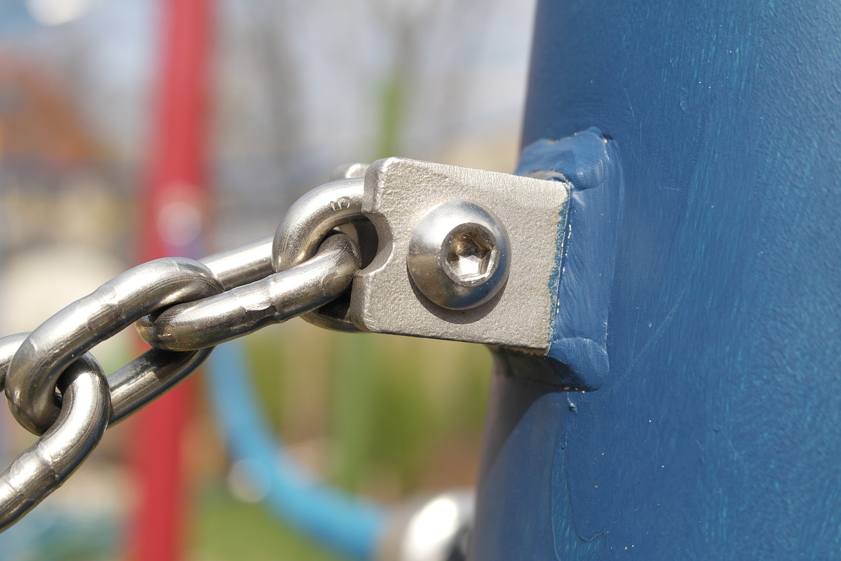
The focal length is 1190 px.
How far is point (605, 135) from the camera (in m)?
0.166
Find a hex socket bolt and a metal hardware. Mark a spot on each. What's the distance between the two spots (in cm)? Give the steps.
Hex socket bolt: at (458, 255), depth: about 15.5 cm
Metal hardware: at (525, 254), depth: about 16.0 cm
Difference in the image plane: about 0.9 cm
Depth difference = 16.0 - 15.5 = 0.5 cm
Total distance = sqrt(difference in the image plane^2 + depth difference^2) = sqrt(0.9^2 + 0.5^2) = 1.0 cm
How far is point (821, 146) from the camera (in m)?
0.150
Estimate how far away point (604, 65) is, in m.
0.167
